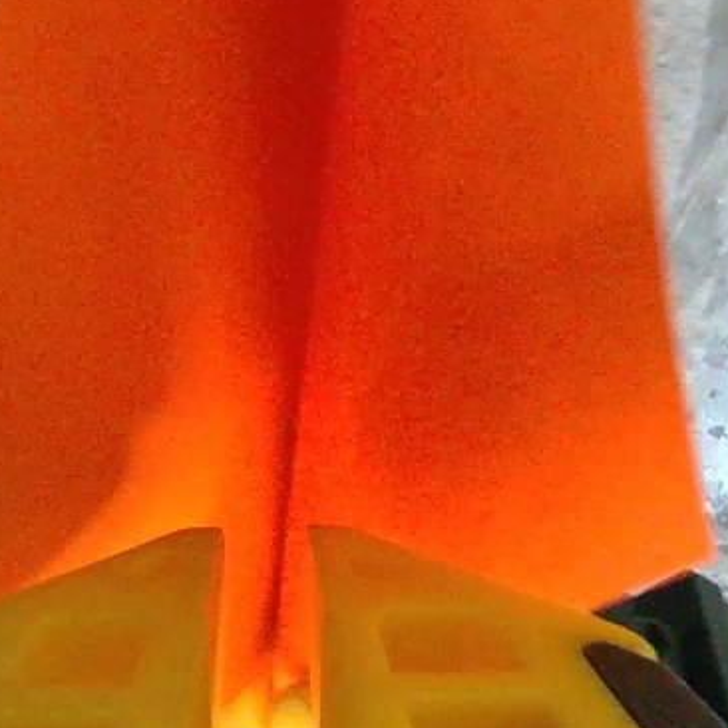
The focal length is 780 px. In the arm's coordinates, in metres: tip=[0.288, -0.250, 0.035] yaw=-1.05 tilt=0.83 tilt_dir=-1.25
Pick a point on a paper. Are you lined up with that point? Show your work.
Paper: pixel (301, 156)
Where the gripper would land if it went straight down: (174, 498)
Gap right in the picture ≈ 0.027 m
Gap up in the picture ≈ 0.039 m
Picture right, in the arm's axes = (cos(yaw), sin(yaw)) = (cos(-1.05), sin(-1.05)) = (0.498, -0.867)
Picture up, in the arm's axes = (-sin(yaw), cos(yaw)) = (0.867, 0.498)
Move = gap right × picture right + gap up × picture up = 0.027 × (0.498, -0.867) + 0.039 × (0.867, 0.498) = (0.047, -0.004) m
New position = tip + move = (0.288, -0.250) + (0.047, -0.004) = (0.335, -0.254) m
Distance to move = √(0.047² + (-0.004)²) = 0.047 m
Lined up (within 0.02 m)? 0.047 ≥ 0.02, so no
